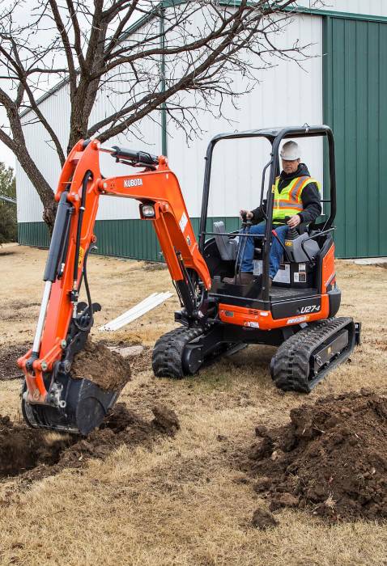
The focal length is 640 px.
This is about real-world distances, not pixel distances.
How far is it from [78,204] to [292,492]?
2485 millimetres

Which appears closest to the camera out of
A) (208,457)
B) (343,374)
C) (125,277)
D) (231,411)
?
(208,457)

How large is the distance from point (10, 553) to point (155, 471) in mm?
1301

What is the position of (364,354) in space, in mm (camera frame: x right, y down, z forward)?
(2096, 877, 7859)

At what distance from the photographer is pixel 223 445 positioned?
511 centimetres

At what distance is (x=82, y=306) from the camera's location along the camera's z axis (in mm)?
4785

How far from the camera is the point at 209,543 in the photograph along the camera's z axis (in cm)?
362

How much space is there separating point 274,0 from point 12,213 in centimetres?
3334

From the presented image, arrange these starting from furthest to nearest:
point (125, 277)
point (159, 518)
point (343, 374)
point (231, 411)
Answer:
point (125, 277) → point (343, 374) → point (231, 411) → point (159, 518)

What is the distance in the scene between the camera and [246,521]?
153 inches

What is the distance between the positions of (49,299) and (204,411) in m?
2.08

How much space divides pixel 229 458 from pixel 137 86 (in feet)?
47.4

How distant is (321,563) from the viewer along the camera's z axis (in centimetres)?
345

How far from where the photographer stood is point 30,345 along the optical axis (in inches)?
350

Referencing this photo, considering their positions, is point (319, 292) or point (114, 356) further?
point (319, 292)

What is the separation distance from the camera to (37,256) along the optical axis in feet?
92.1

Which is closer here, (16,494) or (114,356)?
(16,494)

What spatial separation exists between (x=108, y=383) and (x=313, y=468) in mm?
1582

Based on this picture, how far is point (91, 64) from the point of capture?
669 cm

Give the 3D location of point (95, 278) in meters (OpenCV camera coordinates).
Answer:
(-2.75, -0.12, 17.92)

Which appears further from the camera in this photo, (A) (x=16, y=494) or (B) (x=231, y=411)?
(B) (x=231, y=411)

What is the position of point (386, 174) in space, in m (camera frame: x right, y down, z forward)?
(6.01, -3.39, 19.98)

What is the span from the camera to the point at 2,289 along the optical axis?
52.8 feet
